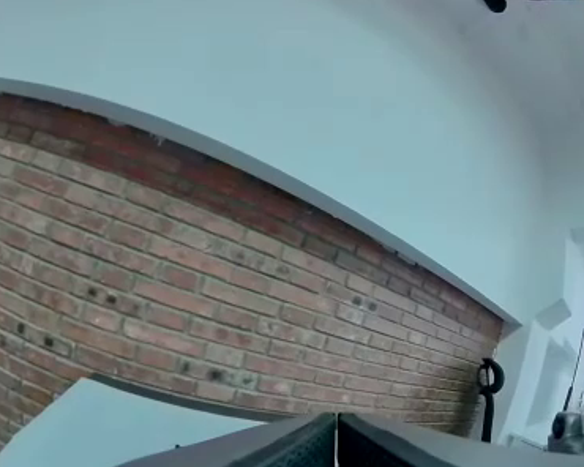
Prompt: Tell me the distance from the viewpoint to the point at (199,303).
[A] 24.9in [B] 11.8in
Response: [A]

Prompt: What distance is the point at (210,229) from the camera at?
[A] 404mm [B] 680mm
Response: [B]

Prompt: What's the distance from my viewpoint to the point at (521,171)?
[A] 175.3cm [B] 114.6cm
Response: [B]

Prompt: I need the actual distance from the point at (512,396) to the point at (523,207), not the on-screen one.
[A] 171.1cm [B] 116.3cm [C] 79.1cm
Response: [B]

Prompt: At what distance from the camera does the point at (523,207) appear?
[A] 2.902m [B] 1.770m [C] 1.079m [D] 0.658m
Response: [C]

